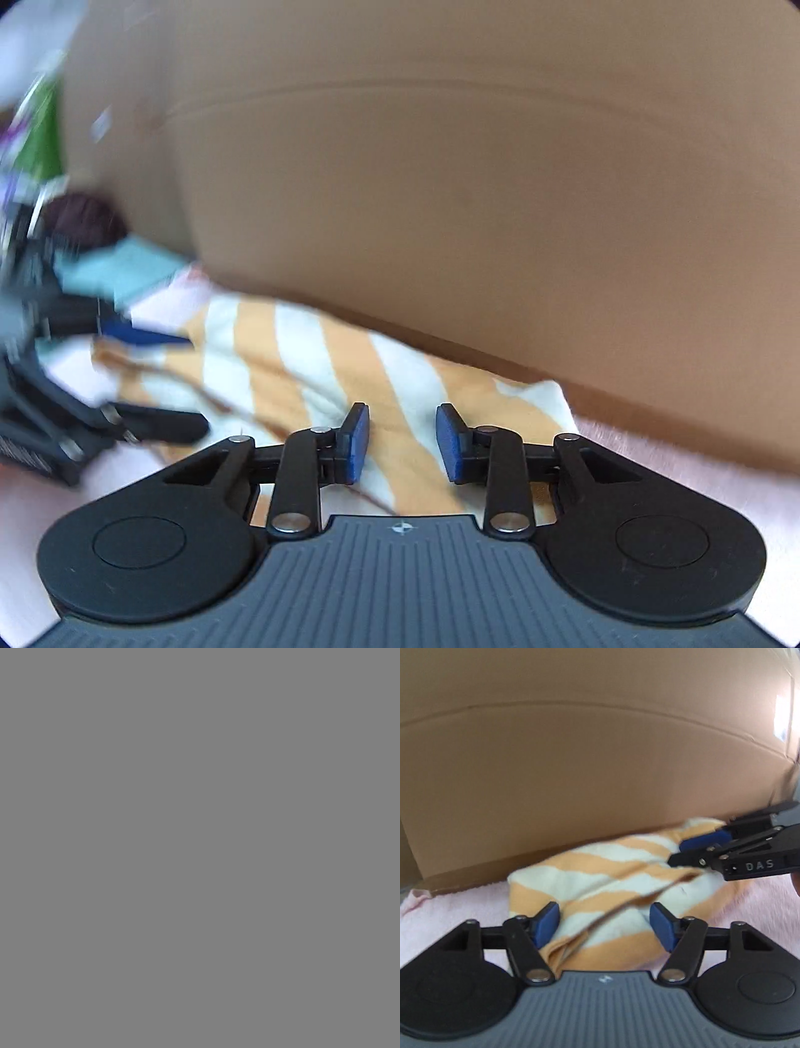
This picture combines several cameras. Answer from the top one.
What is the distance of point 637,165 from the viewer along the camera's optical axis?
123 millimetres

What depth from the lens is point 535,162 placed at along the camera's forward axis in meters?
0.147

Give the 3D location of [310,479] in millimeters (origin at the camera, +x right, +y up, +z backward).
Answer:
(-20, -33, -72)

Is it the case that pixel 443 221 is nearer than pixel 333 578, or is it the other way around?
pixel 333 578

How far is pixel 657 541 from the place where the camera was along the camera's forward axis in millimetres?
43

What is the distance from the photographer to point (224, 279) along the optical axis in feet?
1.058

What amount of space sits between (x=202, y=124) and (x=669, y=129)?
1.016ft

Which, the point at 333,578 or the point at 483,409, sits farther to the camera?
the point at 483,409

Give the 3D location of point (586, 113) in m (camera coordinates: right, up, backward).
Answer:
(0.076, 0.088, -0.124)

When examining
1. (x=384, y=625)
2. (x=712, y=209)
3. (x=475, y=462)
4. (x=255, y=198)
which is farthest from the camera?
(x=255, y=198)

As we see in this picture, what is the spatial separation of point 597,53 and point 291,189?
0.644 feet

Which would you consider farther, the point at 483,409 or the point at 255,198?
the point at 255,198

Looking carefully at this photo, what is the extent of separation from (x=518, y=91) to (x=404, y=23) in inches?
2.63

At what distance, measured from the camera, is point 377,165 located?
0.188 m

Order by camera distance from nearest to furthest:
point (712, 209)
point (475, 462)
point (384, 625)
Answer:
point (384, 625) < point (475, 462) < point (712, 209)

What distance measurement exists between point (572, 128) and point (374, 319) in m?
0.170

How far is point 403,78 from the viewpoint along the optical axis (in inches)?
6.07

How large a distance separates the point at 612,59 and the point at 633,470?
15.0 cm

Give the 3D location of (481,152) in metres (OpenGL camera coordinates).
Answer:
(0.036, 0.080, -0.157)

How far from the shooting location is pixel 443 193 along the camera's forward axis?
0.179 metres

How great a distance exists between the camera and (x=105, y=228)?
46.7 cm

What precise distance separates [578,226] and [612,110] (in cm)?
5.6

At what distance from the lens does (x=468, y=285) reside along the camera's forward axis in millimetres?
199
